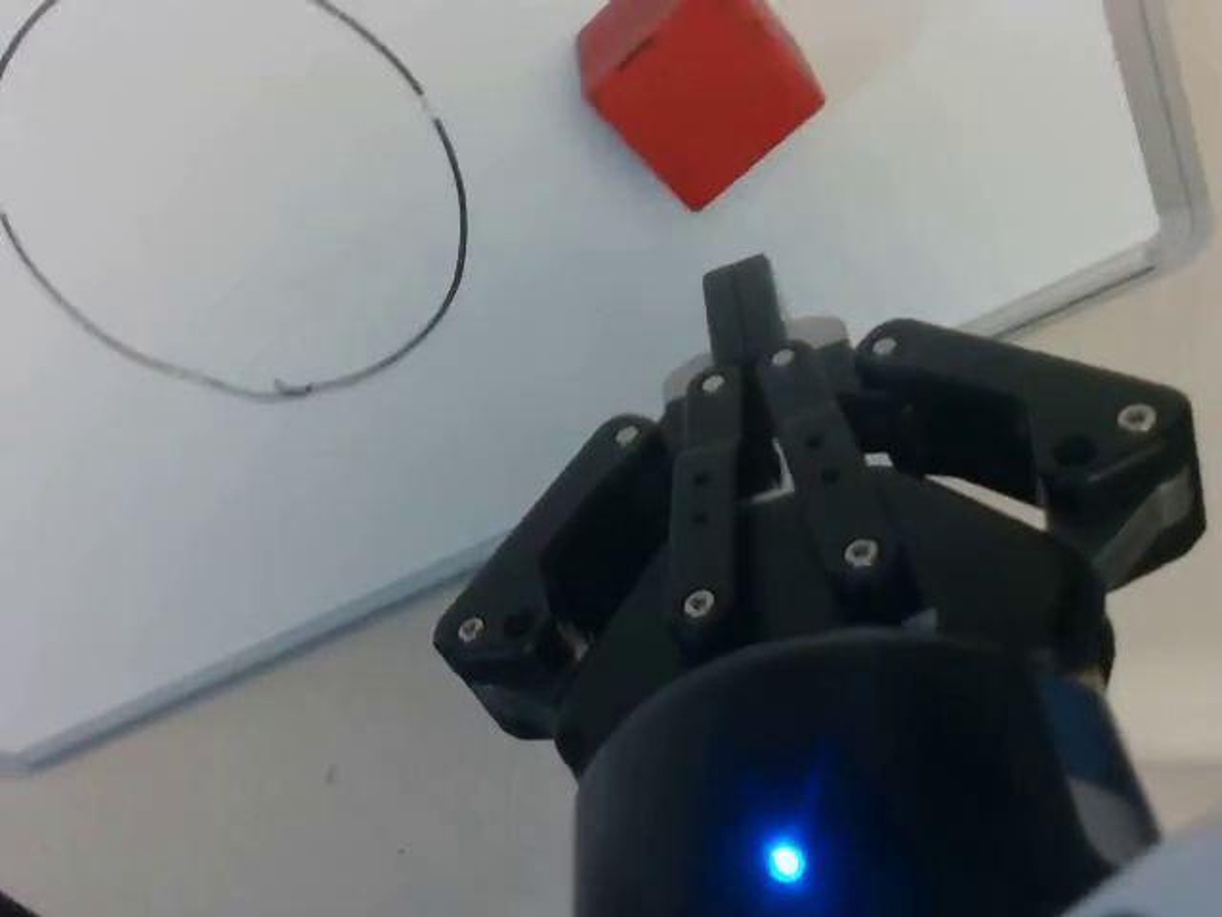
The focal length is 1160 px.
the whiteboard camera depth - 431 mm
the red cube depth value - 321 mm
